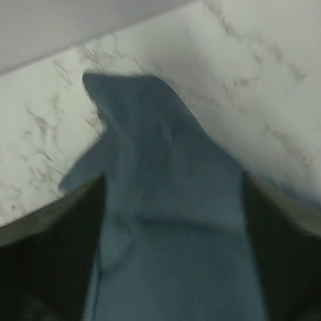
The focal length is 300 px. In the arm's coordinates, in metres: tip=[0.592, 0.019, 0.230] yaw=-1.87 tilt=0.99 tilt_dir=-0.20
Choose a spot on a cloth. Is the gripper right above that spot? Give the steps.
Cloth: at (164, 132)
Going straight down, the gripper lands at: (200, 176)
Offset right in the picture ≈ -0.040 m
Offset up in the picture ≈ 0.051 m
Picture right, in the arm's axes = (cos(yaw), sin(yaw)) = (cos(-1.87), sin(-1.87)) = (-0.295, -0.956)
Picture up, in the arm's axes = (-sin(yaw), cos(yaw)) = (0.956, -0.295)
Move = offset right × picture right + offset up × picture up = -0.040 × (-0.295, -0.956) + 0.051 × (0.956, -0.295) = (0.061, 0.023) m
Target = tip + move = (0.592, 0.019) + (0.061, 0.023) = (0.653, 0.042) m
Distance to move = √(0.061² + 0.023²) = 0.065 m
Lined up (within 0.02 m)? 0.065 ≥ 0.02, so no
